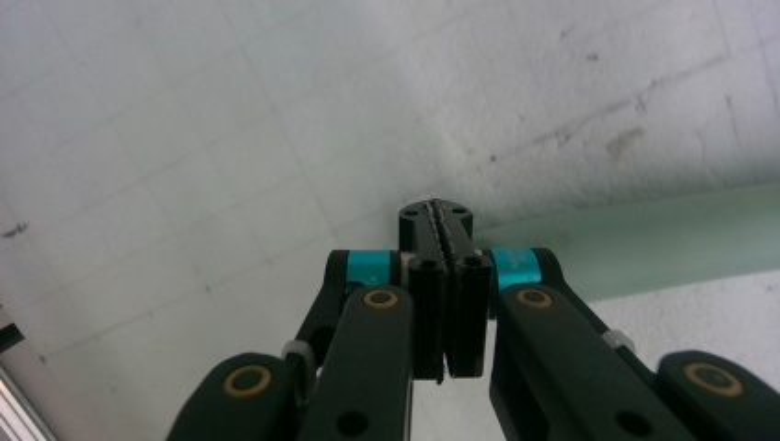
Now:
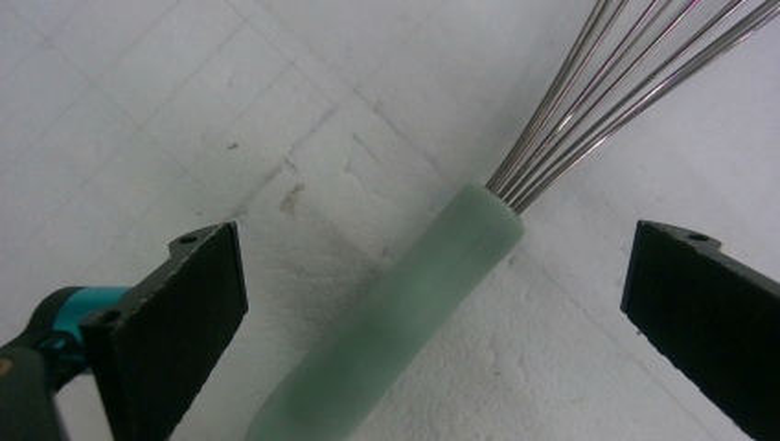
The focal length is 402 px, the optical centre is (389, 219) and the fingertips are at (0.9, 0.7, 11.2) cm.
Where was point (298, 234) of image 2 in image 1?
[611, 182]
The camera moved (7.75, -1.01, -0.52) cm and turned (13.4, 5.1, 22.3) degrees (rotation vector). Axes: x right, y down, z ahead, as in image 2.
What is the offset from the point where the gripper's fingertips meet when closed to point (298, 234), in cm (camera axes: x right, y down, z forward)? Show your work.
Match in image 1: (611, 182)
Lens distortion: small
Without the rotation = (611, 182) rotated by (-13.4, -5.1, -22.3) degrees = (553, 203)
Disparity in x = 553 - 298 = 255 px
Pixels from centre = 553 - 389 = 164 px
Depth = (focal length * move right - pixels from centre * move ahead) / disparity = (402 * 7.75 - 164 * (-0.52)) / 255 = (3115.5 - (-85.28)) / 255 = 3200.78 / 255 = 12.6 cm
Right of the camera = (x - centre x) * depth / focal length = (298 - 389) * 12.6 / 402 = -2.9 cm
Down from the camera = (y - centre y) * depth / focal length = (234 - 219) * 12.6 / 402 = 0.5 cm
Offset = (right, down, depth) - fingertips = (-2.9, 0.5, 12.6) - (0.9, 0.7, 11.2) = (-3.8, -0.2, 1.4) cm
Between the fingers? maybe
